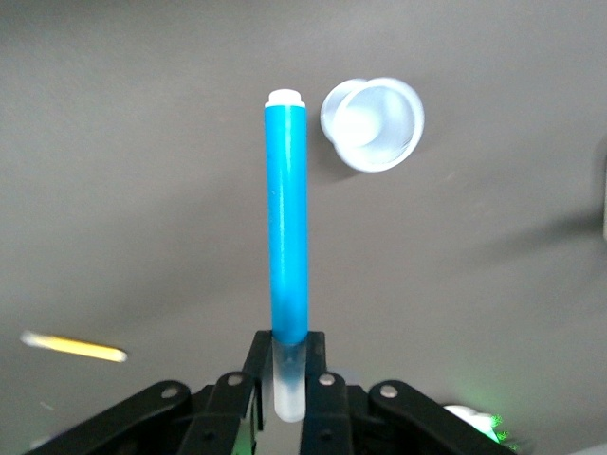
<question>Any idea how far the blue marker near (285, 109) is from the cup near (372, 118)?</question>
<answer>about 346 mm</answer>
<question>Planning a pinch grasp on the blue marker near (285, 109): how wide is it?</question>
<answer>about 14 mm</answer>
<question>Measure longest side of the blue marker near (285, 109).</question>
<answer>about 98 mm</answer>
